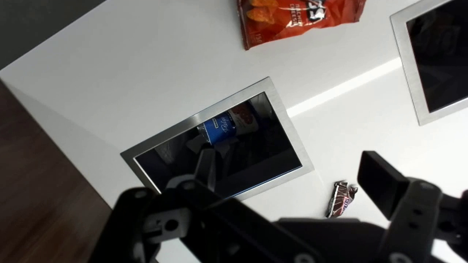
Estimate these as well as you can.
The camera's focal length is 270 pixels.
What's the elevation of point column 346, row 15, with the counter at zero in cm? It's 5 cm up.
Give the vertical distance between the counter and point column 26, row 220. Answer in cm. It's 13 cm up.
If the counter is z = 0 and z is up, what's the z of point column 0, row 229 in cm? Its height is 16 cm.
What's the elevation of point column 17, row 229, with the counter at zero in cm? Its height is 15 cm.
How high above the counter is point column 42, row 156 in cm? It's 4 cm up.
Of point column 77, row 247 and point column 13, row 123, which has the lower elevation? Point column 13, row 123 is lower.
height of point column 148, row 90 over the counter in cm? Its height is 0 cm.
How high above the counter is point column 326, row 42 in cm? Its height is 0 cm.
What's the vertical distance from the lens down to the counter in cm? The camera is at 41 cm.
